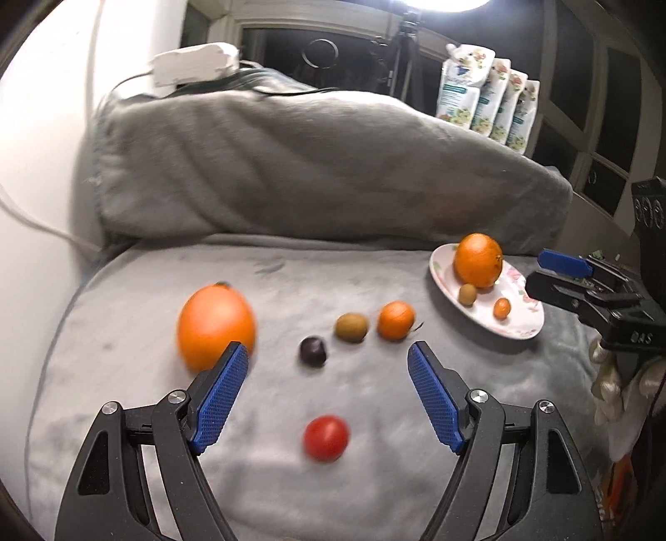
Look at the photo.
### Compared with the tan round fruit at pixel <350, 326>, does the red tomato at pixel <327, 434> need the focus ring turned more toward minimum focus?
yes

### Would a line sliding down from the top of the photo reach the tan round fruit at pixel <350, 326> before the red tomato at pixel <327, 434>?
yes

